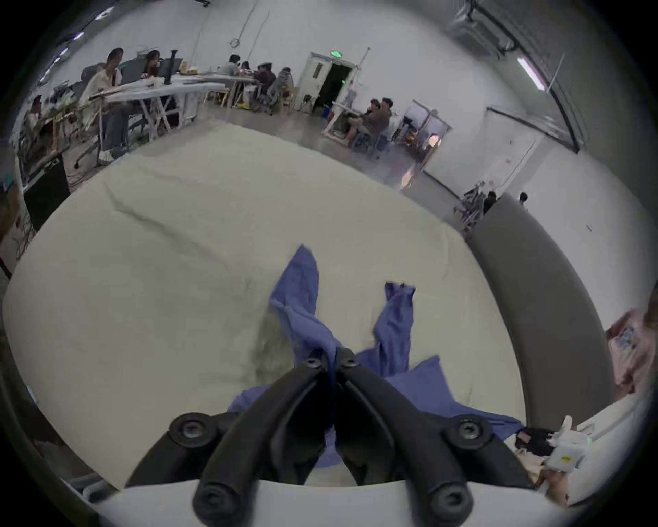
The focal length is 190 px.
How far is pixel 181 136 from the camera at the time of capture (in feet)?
2.042

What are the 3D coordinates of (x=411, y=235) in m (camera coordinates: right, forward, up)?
(0.367, 0.818, 0.126)

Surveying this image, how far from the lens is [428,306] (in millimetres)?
557

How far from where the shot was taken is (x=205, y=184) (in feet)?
1.594

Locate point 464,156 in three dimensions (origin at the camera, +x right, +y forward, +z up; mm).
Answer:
(5028, 5423, 4009)

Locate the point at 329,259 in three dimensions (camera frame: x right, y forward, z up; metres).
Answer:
(0.000, 0.503, 0.012)

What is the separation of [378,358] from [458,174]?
326.80 inches

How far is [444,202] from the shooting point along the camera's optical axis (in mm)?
4653

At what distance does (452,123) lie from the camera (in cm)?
469.7

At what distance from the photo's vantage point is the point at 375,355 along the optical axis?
0.369 metres

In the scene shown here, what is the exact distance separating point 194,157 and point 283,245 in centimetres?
54.5

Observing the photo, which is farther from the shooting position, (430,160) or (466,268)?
(430,160)

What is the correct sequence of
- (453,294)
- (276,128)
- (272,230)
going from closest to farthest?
(272,230) → (453,294) → (276,128)

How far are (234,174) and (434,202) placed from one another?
14.791 ft

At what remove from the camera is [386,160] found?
4565 mm

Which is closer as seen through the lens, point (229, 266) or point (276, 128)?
point (229, 266)

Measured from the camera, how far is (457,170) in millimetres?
5866

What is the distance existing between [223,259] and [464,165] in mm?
8404

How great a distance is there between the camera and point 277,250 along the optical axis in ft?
1.476

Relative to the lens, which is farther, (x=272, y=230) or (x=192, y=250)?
(x=272, y=230)

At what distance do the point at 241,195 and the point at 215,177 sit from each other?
0.440 feet

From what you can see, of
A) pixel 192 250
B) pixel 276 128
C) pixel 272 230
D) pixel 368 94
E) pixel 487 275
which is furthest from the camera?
pixel 368 94

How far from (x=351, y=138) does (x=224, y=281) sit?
4.063m
